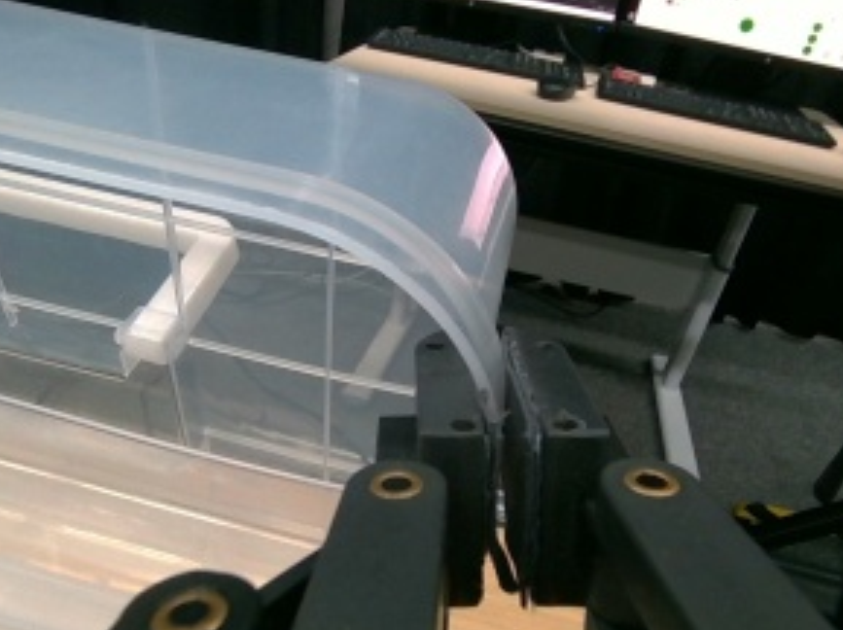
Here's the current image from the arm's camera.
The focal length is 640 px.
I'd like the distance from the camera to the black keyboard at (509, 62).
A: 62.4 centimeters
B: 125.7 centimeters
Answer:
B
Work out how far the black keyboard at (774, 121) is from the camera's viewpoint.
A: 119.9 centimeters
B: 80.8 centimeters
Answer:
A
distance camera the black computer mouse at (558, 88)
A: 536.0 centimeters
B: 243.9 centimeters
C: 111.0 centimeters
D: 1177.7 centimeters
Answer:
C
